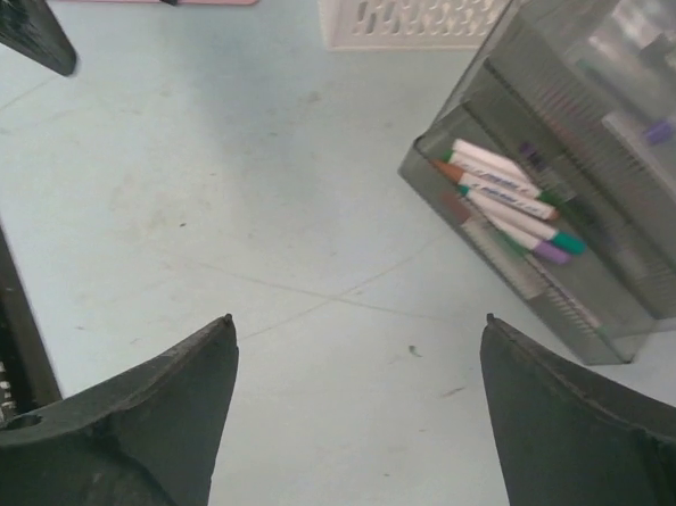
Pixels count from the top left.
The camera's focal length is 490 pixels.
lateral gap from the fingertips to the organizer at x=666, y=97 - 20.8 centimeters to the right
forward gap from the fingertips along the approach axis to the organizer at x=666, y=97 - 21.9 centimeters
